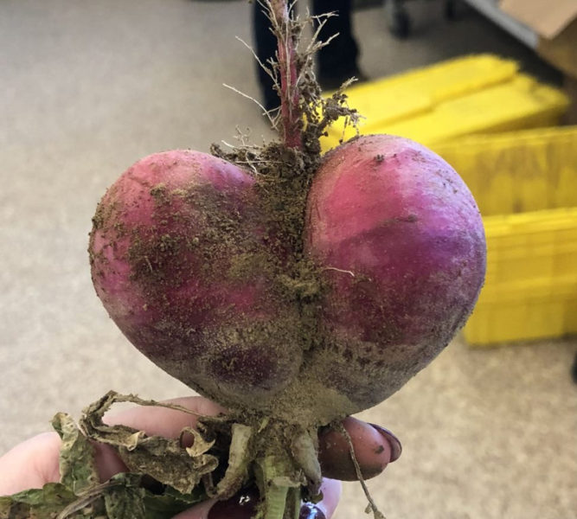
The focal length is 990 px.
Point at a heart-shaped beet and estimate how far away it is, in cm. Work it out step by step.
Position in the image: (242, 274)
Edges: (93, 278), (481, 271)
Apparent span = sqrt((481 - 93)^2 + (278 - 271)^2) = 388 px
True span: about 11.1 cm
Distance from the camera = focal length * true span / apparent span = 990 * 11.1 / 388 = 28.3 cm
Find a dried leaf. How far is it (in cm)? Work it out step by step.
Position in the image: (150, 446)
Edges: (85, 410), (202, 474)
Apparent span = sqrt((202 - 85)^2 + (474 - 410)^2) = 133 px
True span: about 4.2 cm
Distance from the camera = focal length * true span / apparent span = 990 * 4.2 / 133 = 31.3 cm
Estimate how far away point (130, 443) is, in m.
0.303
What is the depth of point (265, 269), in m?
0.286
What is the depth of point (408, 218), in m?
0.270
